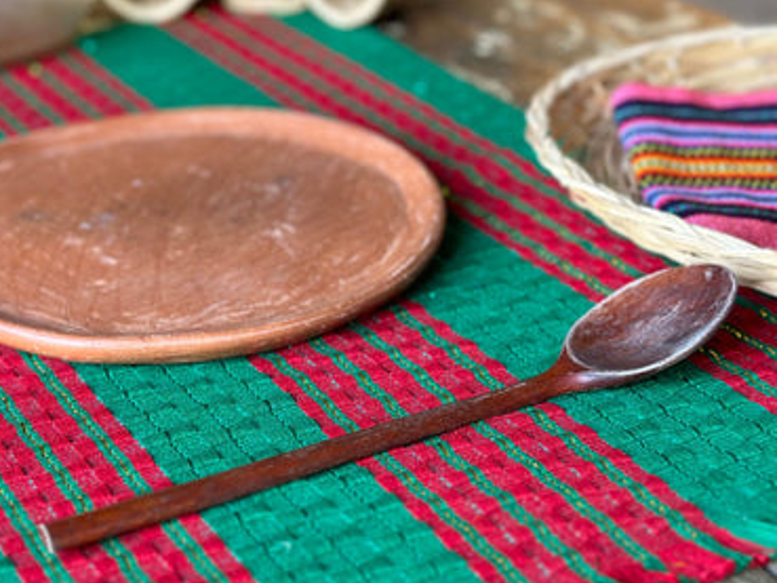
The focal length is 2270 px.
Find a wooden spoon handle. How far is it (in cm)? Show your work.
Location: (293, 466)
Endpoints: (45, 537), (567, 382)
Size in the image = √((567 − 45)² + (537 − 382)²) = 545 px
Physical size ≈ 17.6 cm
Depth = focal length × physical size / size in the image = 2270 × 17.6 / 545 = 73.3 cm
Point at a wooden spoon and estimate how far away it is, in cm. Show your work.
Location: (580, 367)
Endpoints: (55, 550), (731, 297)
Size in the image = √((731 − 55)² + (550 − 297)²) = 722 px
Physical size ≈ 25.0 cm
Depth = focal length × physical size / size in the image = 2270 × 25.0 / 722 = 78.6 cm
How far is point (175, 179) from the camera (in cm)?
93.4
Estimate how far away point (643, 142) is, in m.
0.91
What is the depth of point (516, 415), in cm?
77.0
